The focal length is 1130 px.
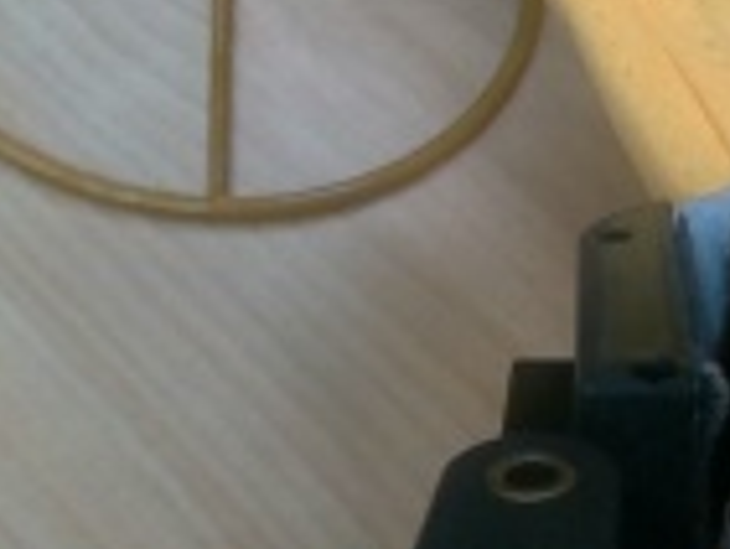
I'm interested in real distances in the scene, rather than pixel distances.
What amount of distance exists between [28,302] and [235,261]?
4.2 cm

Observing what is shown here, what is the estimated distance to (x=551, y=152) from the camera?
277 millimetres

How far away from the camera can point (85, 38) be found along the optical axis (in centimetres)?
27.6

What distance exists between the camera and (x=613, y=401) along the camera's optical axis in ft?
0.253

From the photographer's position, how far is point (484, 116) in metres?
0.277

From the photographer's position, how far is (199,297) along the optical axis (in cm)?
25.2

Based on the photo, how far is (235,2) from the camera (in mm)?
285

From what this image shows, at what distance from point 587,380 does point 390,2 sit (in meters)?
0.225

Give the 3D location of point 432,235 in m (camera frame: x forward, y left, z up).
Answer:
(0.264, -0.016, 0.009)

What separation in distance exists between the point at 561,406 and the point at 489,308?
0.556ft

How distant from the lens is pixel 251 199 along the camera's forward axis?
260 millimetres

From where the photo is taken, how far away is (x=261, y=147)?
0.268 meters

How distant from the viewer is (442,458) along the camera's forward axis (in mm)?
242

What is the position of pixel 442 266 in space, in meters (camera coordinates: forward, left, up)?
(0.261, -0.019, 0.002)

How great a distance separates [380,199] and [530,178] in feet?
0.122

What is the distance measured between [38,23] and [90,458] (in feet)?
0.341

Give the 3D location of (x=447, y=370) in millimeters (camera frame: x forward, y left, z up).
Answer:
(250, -19, -21)
